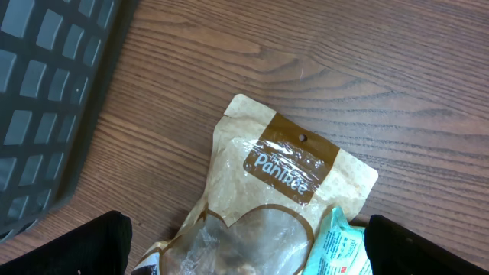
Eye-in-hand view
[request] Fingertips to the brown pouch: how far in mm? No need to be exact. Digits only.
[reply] 132
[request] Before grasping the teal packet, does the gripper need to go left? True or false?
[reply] False.
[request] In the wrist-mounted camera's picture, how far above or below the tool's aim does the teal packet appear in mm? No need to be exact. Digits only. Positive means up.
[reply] -107
